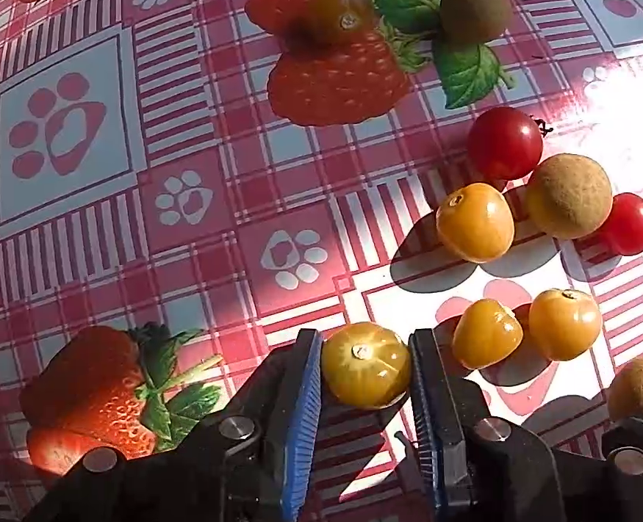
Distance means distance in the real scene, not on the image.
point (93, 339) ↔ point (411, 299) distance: 105 millimetres.
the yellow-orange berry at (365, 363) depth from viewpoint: 113 millimetres.
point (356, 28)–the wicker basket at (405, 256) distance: No wicker basket in view.
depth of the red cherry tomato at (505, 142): 120 millimetres.
